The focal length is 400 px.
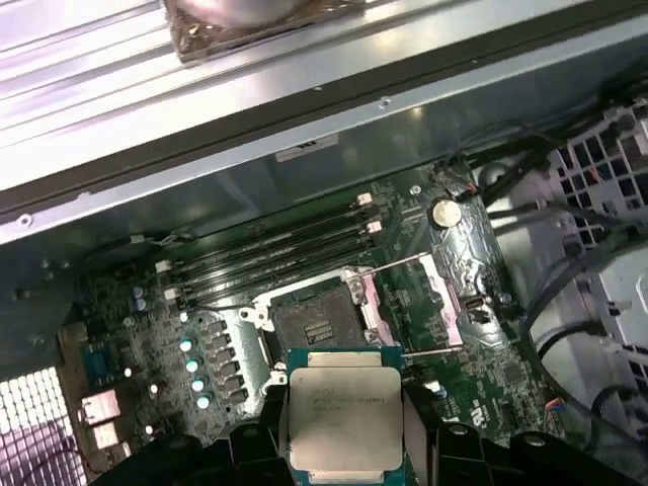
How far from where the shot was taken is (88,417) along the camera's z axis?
0.844 feet

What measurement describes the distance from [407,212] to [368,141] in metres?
0.101

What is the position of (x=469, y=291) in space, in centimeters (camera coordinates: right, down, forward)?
(10.7, 3.1, 28.9)

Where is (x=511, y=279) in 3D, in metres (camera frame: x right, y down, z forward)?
(0.137, 0.023, 0.288)

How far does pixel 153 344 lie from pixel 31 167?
0.598 ft

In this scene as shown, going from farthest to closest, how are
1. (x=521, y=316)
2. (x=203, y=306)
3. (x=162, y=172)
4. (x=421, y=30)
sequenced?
(x=421, y=30), (x=203, y=306), (x=521, y=316), (x=162, y=172)

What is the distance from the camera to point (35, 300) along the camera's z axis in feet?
0.706

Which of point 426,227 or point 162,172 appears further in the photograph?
point 426,227

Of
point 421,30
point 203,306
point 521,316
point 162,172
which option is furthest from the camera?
point 421,30

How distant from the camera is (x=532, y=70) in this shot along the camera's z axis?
0.147 m

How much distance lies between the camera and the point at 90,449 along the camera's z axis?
0.840 feet

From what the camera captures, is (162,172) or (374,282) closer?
(162,172)

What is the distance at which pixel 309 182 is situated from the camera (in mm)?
251

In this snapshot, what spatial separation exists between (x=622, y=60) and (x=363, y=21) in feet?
0.635

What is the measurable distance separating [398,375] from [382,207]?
0.527 ft

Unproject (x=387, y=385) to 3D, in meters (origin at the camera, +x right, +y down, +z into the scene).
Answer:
(0.025, 0.053, 0.155)

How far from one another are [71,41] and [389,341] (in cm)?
35.5

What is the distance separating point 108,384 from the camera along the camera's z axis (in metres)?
0.284

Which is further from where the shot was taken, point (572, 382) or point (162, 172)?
point (572, 382)

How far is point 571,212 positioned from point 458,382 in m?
0.148

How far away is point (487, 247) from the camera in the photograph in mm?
292

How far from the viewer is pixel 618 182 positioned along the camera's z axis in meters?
0.246

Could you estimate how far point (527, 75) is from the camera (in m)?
0.152
